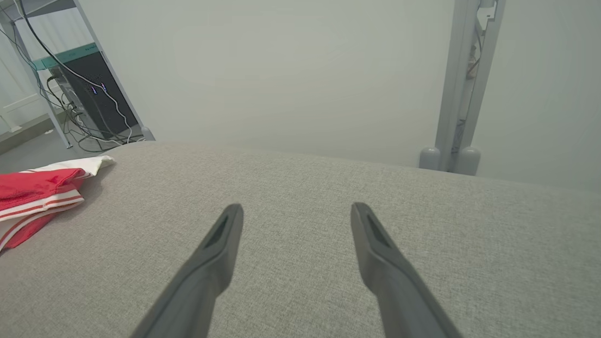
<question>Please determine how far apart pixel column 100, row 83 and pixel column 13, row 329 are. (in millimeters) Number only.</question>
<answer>1697</answer>
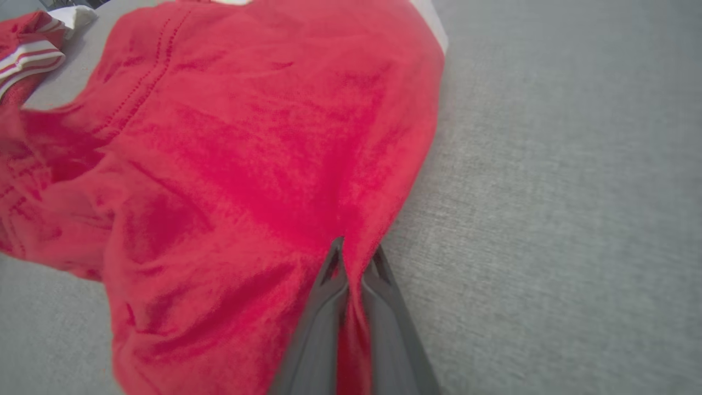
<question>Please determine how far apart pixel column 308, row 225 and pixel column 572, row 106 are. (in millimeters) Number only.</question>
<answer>125</answer>
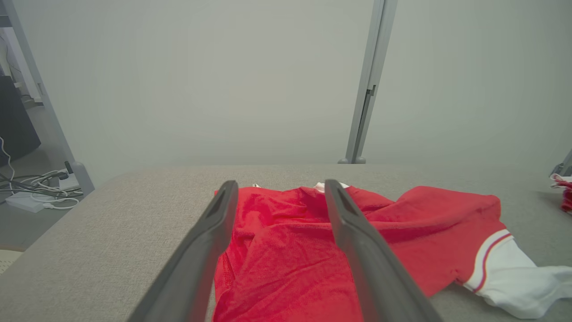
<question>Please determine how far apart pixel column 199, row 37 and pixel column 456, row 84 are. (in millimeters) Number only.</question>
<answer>833</answer>
